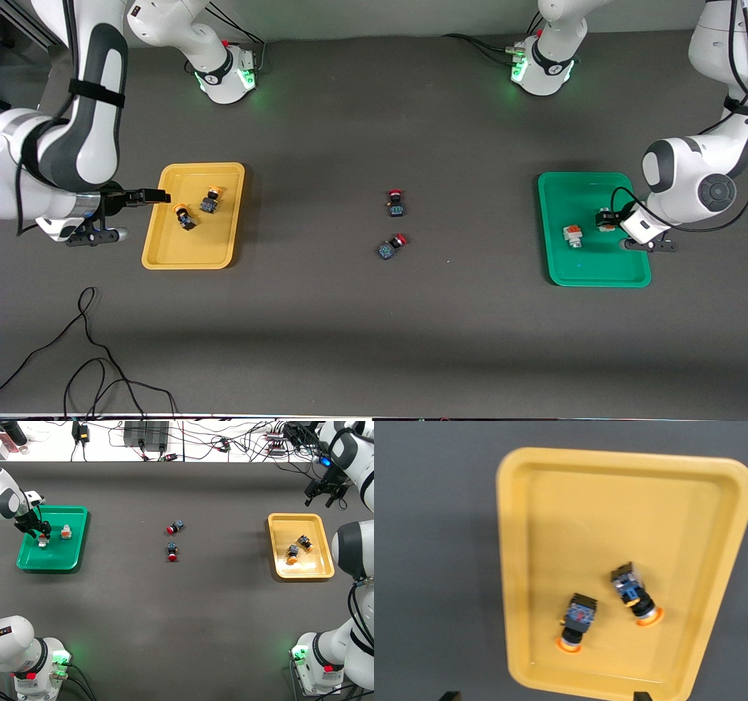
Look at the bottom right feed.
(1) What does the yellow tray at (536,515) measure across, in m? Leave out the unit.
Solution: 0.269
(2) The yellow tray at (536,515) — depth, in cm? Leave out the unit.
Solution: 35.7
